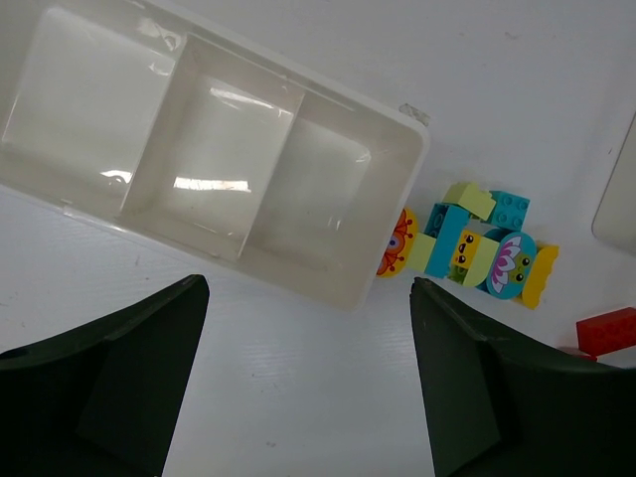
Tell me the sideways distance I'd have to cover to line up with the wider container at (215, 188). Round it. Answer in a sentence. I need to move sideways to line up with the wider container at (215, 188), and the move is 8 centimetres to the left.
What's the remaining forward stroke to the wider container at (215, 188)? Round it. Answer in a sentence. The approach depth from the fingertips to the wider container at (215, 188) is about 17 centimetres.
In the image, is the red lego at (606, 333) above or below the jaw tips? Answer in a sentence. In the image, the red lego at (606, 333) is below the jaw tips.
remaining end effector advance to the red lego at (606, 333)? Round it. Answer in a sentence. For the fingertips to be even with the red lego at (606, 333), the arm must advance 9 centimetres.
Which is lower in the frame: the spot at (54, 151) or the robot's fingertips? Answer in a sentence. In the frame, the robot's fingertips appear lower than the spot at (54, 151).
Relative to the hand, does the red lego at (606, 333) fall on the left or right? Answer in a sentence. To center on the red lego at (606, 333), the arm must translate right.
